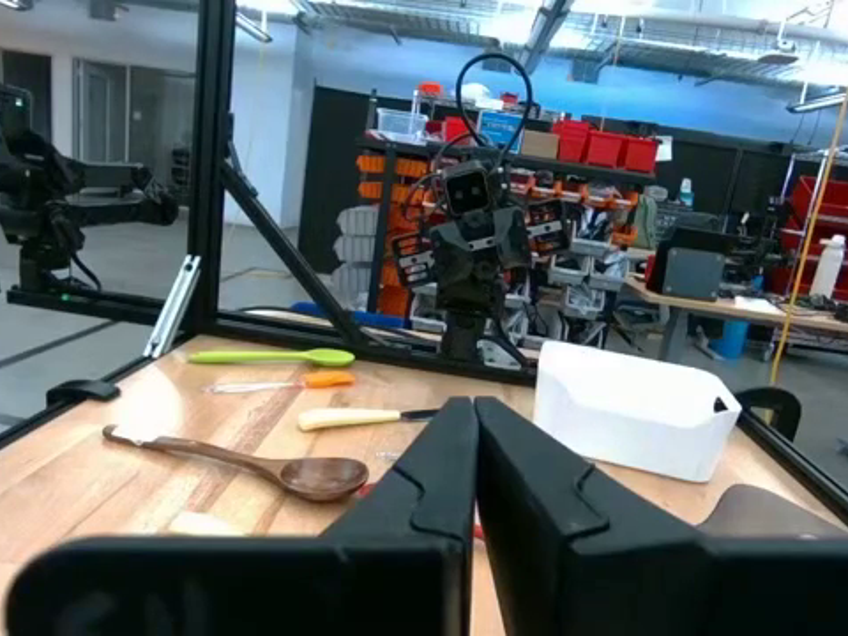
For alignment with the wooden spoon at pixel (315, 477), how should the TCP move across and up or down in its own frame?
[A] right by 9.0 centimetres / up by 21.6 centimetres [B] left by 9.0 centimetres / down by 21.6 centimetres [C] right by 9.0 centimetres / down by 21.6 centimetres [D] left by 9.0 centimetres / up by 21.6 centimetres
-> [B] left by 9.0 centimetres / down by 21.6 centimetres
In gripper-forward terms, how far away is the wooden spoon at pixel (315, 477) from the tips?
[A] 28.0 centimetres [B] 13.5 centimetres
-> [A] 28.0 centimetres
